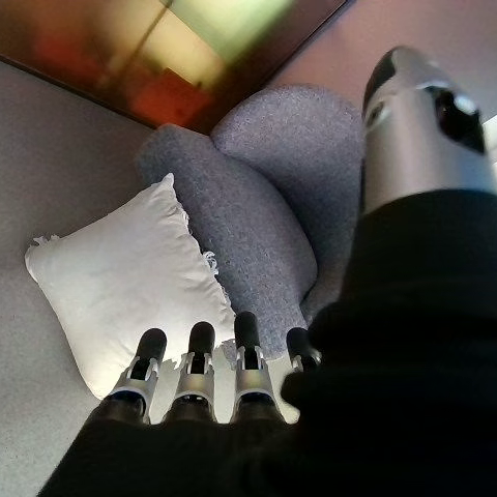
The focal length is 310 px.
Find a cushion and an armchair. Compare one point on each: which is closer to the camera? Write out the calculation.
Cushion: at (122, 285), depth ≈ 61.1 cm
Armchair: at (258, 207), depth ≈ 85.2 cm
Compare the depths: 61.1 < 85.2
Closer to the camera: cushion
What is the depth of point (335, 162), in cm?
104.1
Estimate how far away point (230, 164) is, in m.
0.876
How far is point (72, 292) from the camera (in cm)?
64.0
